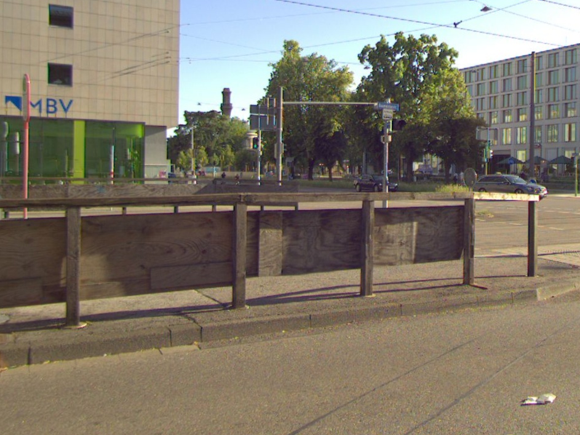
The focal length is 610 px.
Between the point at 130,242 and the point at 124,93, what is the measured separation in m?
35.0

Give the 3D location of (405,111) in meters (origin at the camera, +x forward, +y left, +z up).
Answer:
(62.28, -12.22, 10.73)

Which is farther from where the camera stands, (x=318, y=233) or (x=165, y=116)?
(x=165, y=116)

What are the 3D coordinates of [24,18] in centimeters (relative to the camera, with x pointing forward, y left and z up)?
(3616, 1510, 1104)

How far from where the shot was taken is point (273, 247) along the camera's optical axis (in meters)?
6.08

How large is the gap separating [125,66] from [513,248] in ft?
108

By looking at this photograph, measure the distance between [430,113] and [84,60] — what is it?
104 ft

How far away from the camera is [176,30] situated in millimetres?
39568

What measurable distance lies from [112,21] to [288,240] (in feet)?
117

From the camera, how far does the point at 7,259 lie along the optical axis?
17.1 ft

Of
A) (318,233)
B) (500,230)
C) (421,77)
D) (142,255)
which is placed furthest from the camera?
(421,77)

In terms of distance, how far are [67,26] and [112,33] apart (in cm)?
250

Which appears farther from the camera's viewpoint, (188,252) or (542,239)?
(542,239)

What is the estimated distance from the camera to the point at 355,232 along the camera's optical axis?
6472mm

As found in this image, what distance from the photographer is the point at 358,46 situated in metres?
64.8

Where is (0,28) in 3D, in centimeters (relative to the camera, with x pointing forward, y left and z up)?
(3569, 1619, 1029)

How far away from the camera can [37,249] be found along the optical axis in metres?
5.28

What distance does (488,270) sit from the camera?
7.78 m

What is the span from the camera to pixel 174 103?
3982cm

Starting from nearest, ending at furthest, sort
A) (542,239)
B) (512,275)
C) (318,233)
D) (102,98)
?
1. (318,233)
2. (512,275)
3. (542,239)
4. (102,98)

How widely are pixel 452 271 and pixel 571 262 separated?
255 cm

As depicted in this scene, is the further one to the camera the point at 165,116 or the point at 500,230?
the point at 165,116

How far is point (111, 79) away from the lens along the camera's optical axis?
126ft
